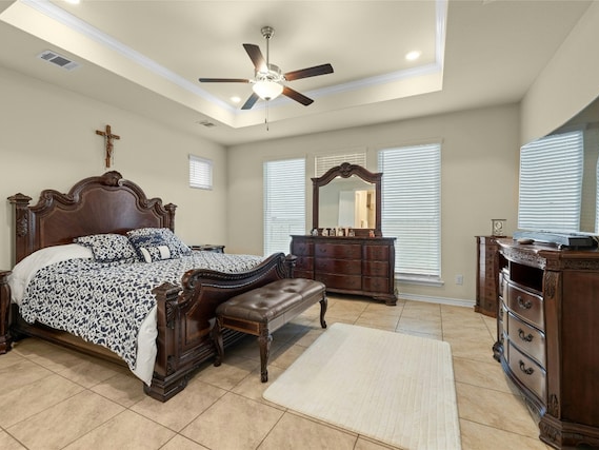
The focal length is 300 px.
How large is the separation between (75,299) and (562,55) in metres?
4.66

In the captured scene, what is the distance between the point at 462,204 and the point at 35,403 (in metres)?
4.98

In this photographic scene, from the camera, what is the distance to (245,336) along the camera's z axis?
2986mm

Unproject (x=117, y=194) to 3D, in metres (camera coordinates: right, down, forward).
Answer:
(-2.45, -0.41, 3.87)

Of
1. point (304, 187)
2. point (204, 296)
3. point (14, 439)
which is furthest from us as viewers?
point (304, 187)

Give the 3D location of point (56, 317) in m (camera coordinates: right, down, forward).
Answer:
(-2.10, 0.80, 2.46)

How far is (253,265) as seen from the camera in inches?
125

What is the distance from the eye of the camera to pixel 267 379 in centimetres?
225

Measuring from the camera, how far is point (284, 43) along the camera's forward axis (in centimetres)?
310

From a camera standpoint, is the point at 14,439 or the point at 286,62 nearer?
the point at 14,439

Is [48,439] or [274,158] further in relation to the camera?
[274,158]

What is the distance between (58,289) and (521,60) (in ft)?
15.7

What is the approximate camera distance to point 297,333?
3.18 meters

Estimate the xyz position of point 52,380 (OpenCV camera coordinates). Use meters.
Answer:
(-1.89, 1.19, 2.17)

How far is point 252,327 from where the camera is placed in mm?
2262

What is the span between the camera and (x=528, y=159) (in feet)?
7.96

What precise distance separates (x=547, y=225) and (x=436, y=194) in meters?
2.39

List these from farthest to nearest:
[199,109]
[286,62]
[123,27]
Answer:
[199,109] → [286,62] → [123,27]

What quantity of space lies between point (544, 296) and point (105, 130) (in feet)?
15.6

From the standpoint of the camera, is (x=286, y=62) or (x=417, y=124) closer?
(x=286, y=62)

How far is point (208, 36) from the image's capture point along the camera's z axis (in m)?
2.96

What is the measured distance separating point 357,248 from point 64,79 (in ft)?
13.7

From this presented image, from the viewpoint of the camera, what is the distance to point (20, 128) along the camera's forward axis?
303 centimetres
